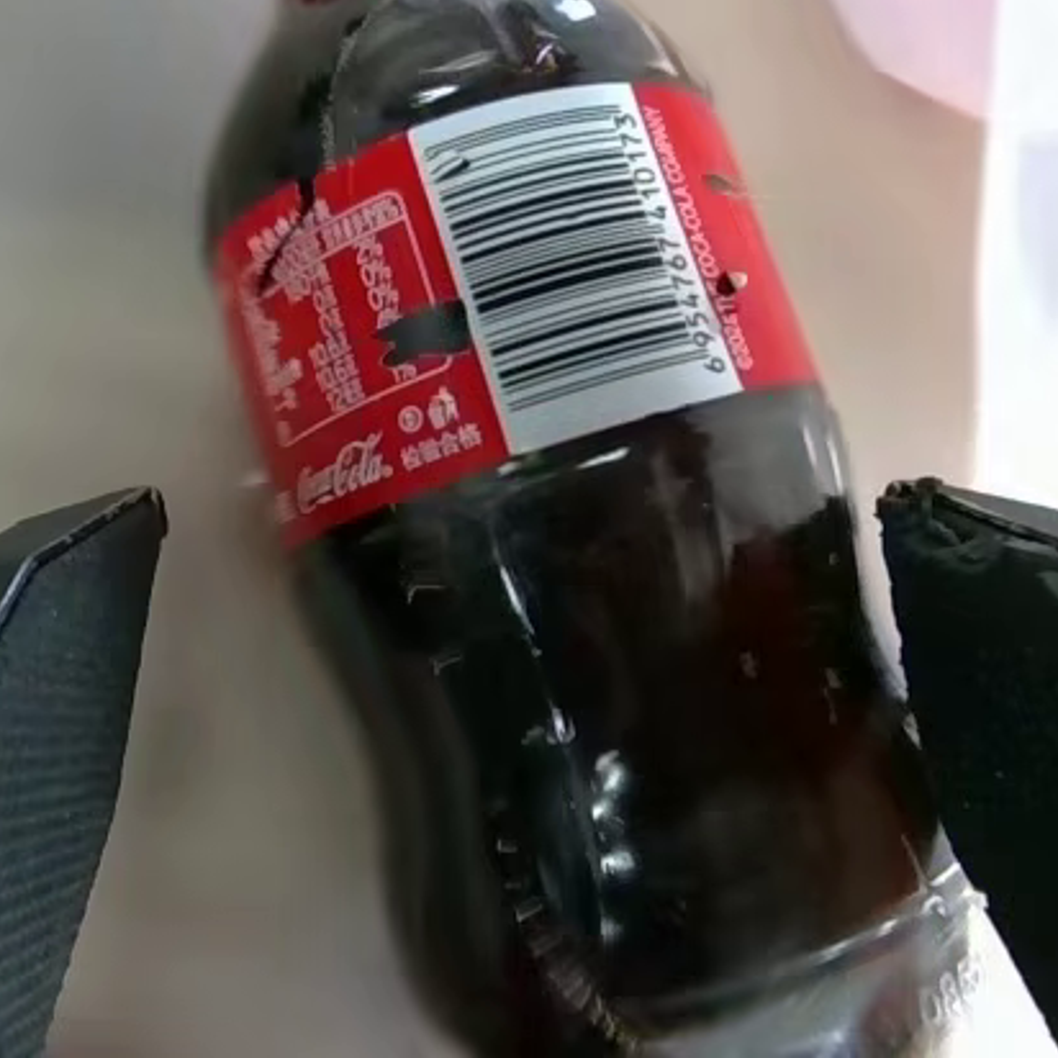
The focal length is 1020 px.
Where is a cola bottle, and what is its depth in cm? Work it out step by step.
Location: (545, 417)
Endpoints: (277, 519), (811, 371)
Apparent size = sqrt((811 - 277)^2 + (519 - 371)^2) = 554 px
True size: about 4.8 cm
Depth = focal length * true size / apparent size = 1020 * 4.8 / 554 = 8.8 cm
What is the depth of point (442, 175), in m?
0.09
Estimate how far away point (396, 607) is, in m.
0.08
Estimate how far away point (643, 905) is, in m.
0.08
